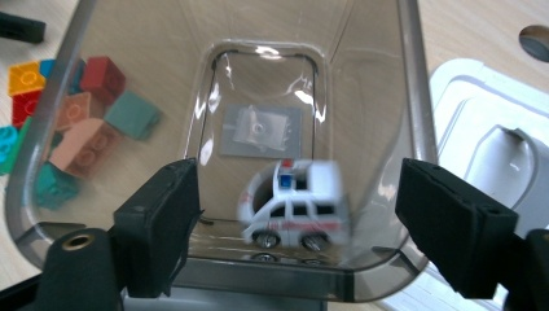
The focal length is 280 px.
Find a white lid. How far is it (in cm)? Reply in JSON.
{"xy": [478, 122], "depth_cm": 25.3}
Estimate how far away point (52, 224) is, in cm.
9.9
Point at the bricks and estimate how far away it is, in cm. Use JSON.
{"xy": [83, 136], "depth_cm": 13.9}
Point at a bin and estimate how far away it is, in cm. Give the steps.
Location: (414, 130)
Endpoints: (21, 150), (434, 150)
Apparent size = 434 - 21 = 413 px
Physical size ≈ 16.7 cm
Distance from the camera = focal length × physical size / apparent size = 280 × 16.7 / 413 = 11.3 cm
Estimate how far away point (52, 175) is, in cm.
11.9
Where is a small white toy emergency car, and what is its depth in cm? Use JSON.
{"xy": [294, 205], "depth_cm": 22.7}
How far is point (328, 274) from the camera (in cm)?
8.5
